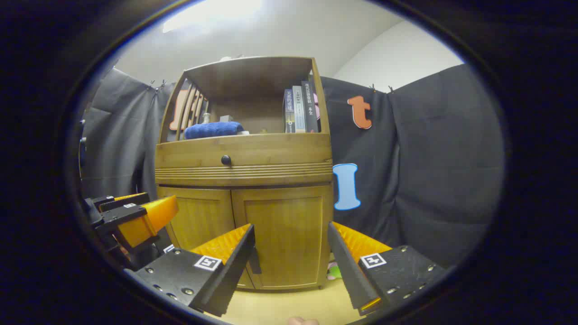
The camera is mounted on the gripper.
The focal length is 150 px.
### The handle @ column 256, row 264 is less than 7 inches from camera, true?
No.

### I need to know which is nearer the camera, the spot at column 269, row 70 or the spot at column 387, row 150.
Out of the spot at column 269, row 70 and the spot at column 387, row 150, closest to the camera is the spot at column 269, row 70.

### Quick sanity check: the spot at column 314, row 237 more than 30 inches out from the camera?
No.

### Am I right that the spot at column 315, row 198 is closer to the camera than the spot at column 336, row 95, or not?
Yes.

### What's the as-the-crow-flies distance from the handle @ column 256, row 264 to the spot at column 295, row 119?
The vector from the handle @ column 256, row 264 to the spot at column 295, row 119 has a length of 22.8 inches.

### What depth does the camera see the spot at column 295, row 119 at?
Along the camera's viewing axis, the spot at column 295, row 119 is 20.9 inches out.

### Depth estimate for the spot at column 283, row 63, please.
In this image, the depth of the spot at column 283, row 63 is roughly 20.9 inches.

